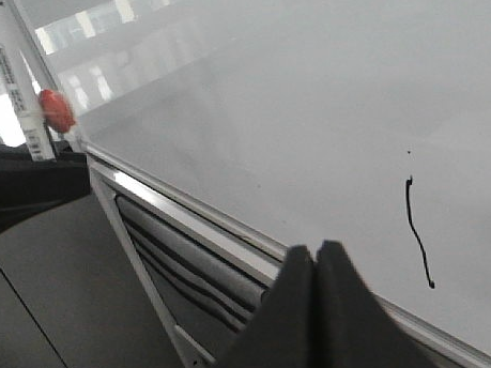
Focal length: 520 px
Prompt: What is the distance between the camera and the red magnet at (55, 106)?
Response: 31 centimetres

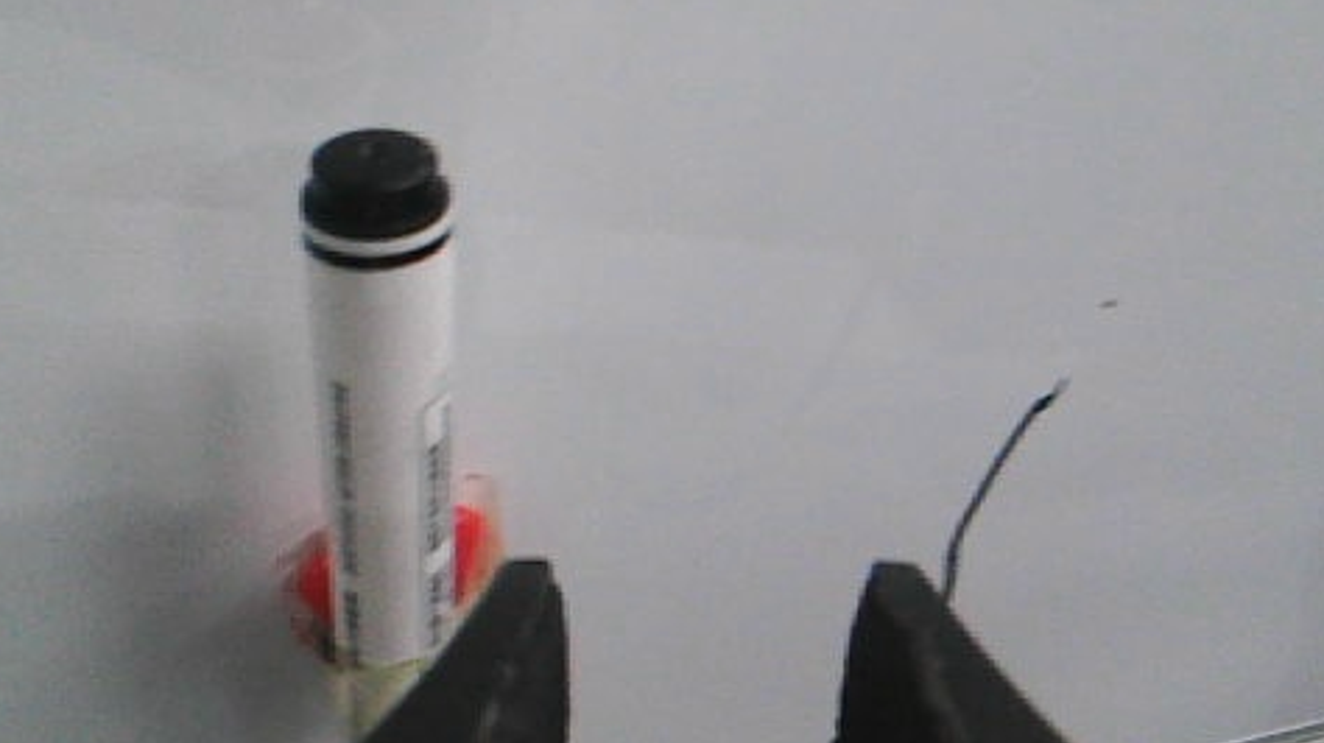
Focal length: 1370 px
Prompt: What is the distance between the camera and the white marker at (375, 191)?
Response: 14 centimetres

